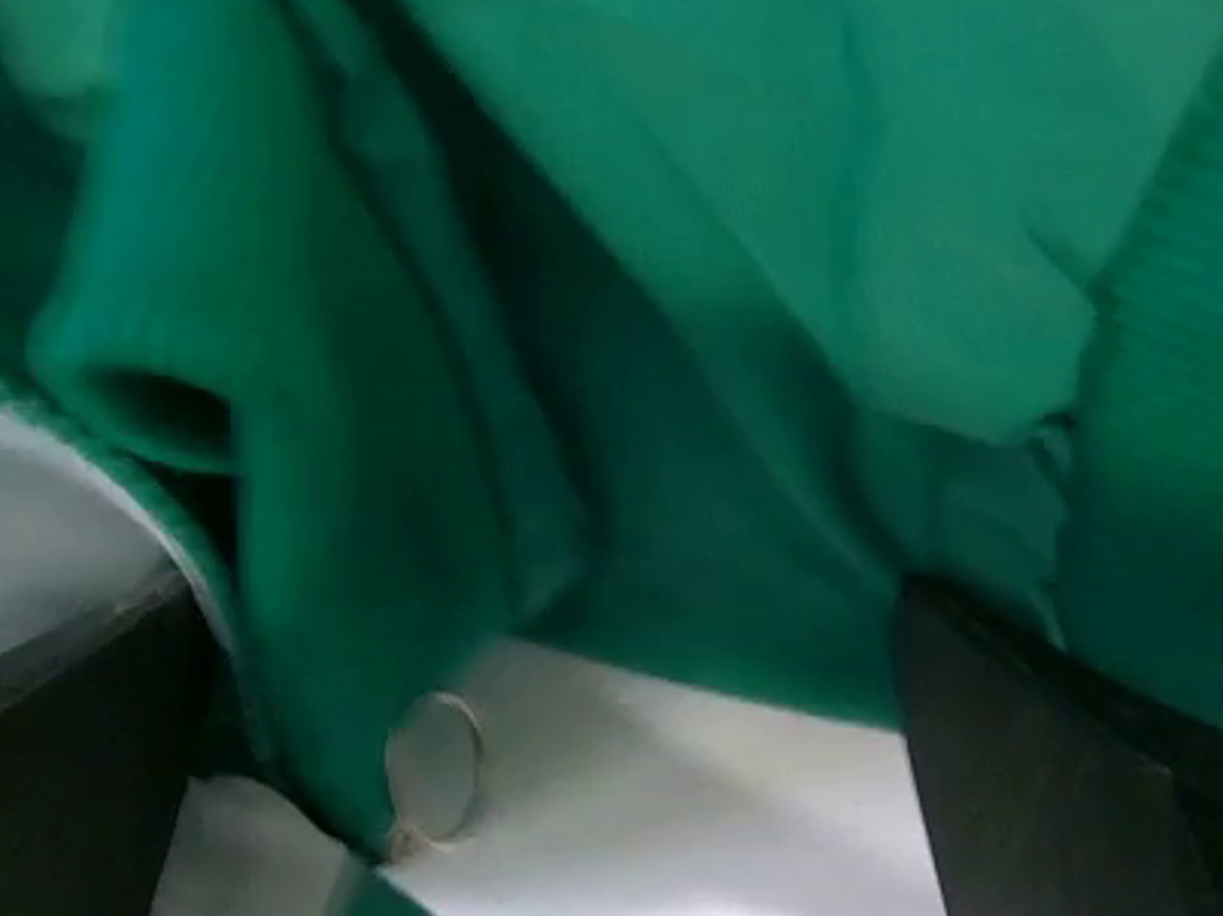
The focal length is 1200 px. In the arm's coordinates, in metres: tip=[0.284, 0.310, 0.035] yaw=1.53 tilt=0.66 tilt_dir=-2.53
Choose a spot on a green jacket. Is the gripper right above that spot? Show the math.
Green jacket: pixel (635, 201)
Going straight down, the gripper lands at: (558, 597)
Error right in the image ≈ 0.009 m
Error up in the image ≈ 0.050 m
Image right, in the arm's axes = (cos(yaw), sin(yaw)) = (cos(1.53), sin(1.53)) = (0.041, 0.999)
Image up, in the arm's axes = (-sin(yaw), cos(yaw)) = (-0.999, 0.041)
Move = error right * image right + error up * image up = 0.009 * (0.041, 0.999) + 0.050 * (-0.999, 0.041) = (-0.050, 0.011) m
Goal = tip + move = (0.284, 0.310) + (-0.050, 0.011) = (0.234, 0.321) m
Length of the move = sqrt((-0.050)^2 + 0.011^2) = 0.051 m
Lined up (within 0.02 m)? 0.051 >= 0.02, so no
